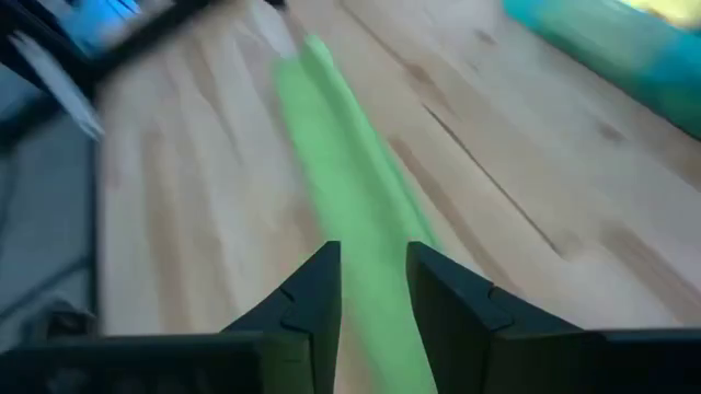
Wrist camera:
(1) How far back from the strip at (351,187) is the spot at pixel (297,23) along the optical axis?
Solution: 5.8 inches
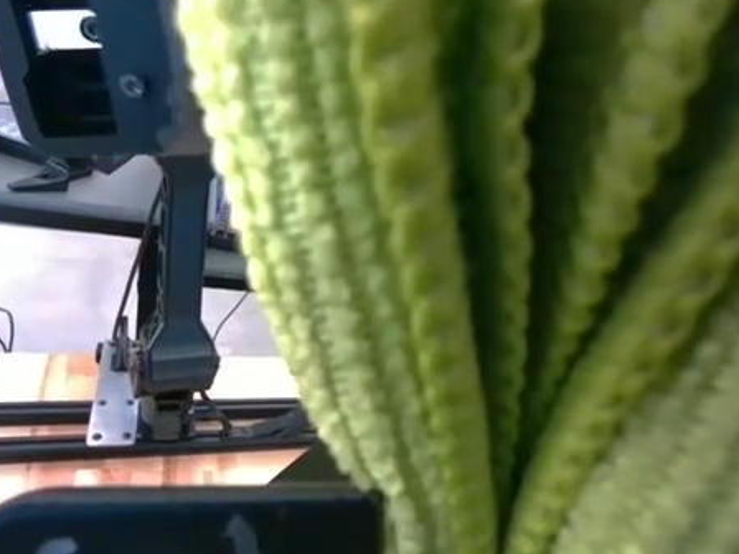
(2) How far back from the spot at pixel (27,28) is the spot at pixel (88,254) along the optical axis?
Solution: 87.1 inches
